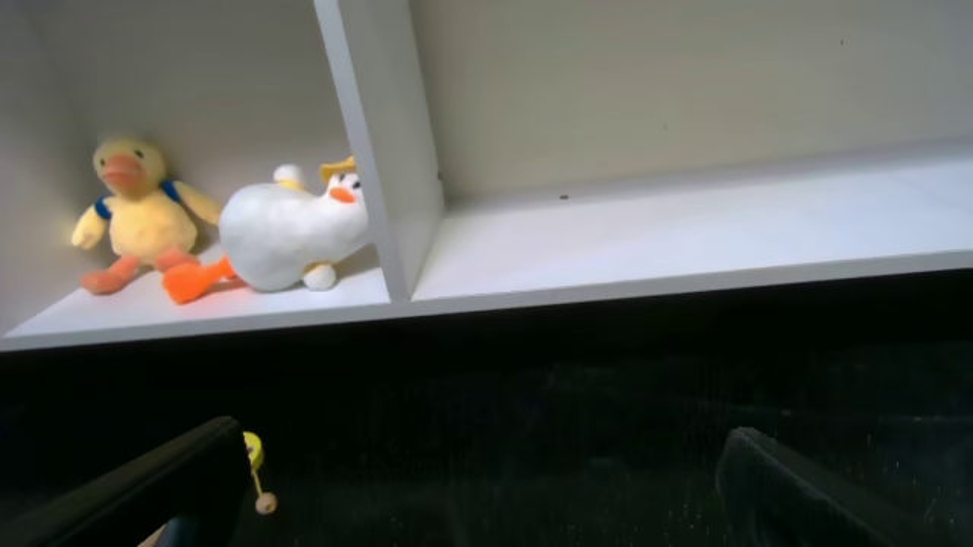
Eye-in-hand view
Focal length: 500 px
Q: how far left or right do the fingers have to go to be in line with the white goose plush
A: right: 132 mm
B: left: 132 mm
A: B
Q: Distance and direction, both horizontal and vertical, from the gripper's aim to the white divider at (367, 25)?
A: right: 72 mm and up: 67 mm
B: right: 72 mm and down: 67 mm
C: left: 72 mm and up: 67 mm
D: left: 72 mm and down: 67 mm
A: C
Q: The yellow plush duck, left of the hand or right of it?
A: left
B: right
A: A
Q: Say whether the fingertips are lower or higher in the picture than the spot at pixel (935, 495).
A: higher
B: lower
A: A
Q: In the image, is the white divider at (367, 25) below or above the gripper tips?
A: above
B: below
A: A
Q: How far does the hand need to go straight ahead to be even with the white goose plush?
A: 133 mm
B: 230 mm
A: B
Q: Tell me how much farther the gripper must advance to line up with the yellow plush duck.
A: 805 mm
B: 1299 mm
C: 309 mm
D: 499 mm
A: C
